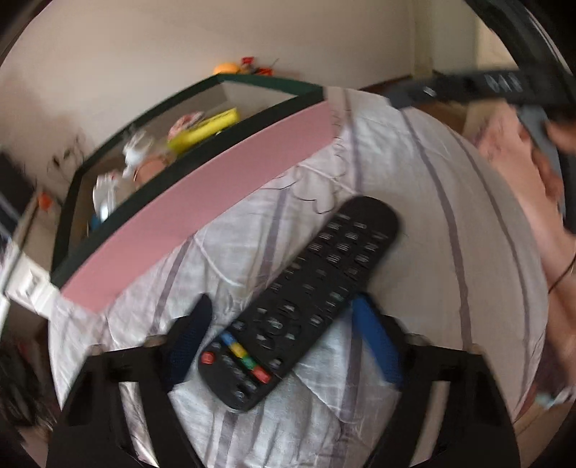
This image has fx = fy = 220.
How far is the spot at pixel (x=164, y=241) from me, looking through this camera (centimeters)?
That's 15.3 cm.

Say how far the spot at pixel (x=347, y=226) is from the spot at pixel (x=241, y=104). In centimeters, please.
About 23.9 cm apart.

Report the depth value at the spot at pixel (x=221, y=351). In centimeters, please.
It's 10.0 cm away.

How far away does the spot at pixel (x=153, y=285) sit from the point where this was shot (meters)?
Somewhere near 0.145 m.

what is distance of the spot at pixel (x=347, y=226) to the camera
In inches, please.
5.0 in from the camera.

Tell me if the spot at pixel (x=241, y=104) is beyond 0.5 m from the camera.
no

